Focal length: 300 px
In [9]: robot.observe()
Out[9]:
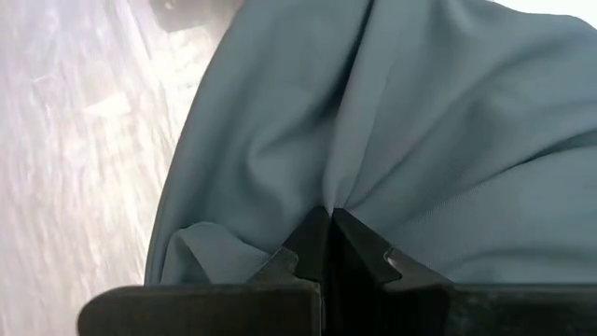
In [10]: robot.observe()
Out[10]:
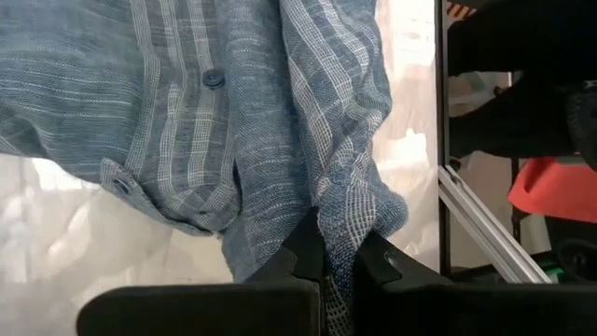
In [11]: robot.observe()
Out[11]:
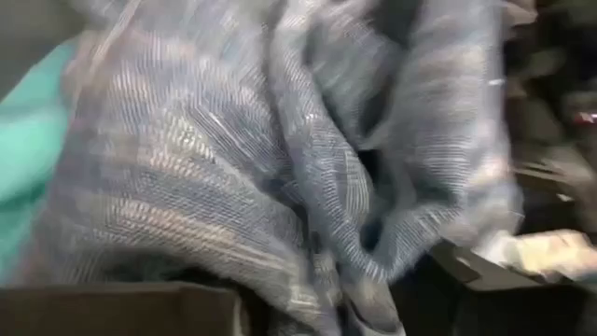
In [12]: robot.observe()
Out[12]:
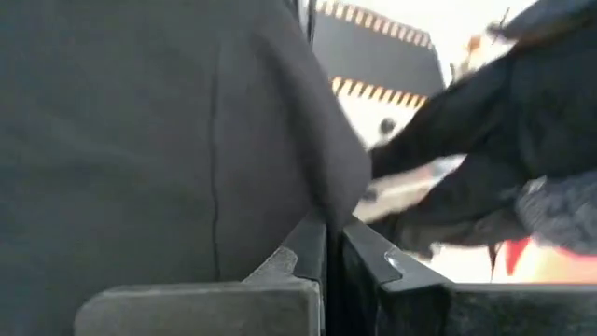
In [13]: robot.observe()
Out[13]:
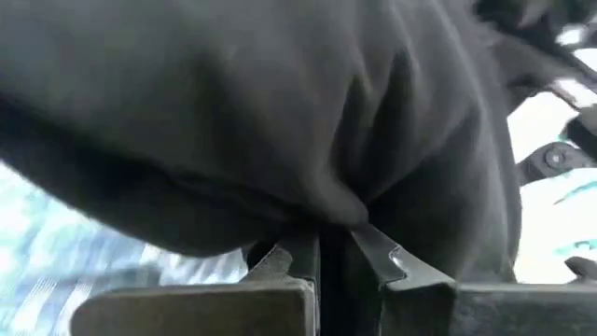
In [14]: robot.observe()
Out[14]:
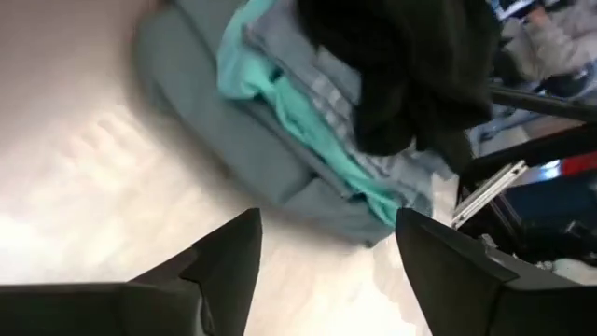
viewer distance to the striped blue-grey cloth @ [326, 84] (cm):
23
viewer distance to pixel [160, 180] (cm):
23
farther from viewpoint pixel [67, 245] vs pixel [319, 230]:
pixel [319, 230]
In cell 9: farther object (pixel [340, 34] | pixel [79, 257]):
pixel [79, 257]
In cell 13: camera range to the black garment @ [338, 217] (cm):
9
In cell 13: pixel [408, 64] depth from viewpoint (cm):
9
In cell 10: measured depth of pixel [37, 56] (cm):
15
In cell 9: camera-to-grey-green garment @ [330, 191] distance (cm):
11
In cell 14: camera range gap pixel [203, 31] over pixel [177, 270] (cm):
18
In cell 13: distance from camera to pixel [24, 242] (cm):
23
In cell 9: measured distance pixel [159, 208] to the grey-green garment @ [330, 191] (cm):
7
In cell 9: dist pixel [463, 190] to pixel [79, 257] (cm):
18
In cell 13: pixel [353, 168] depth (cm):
10
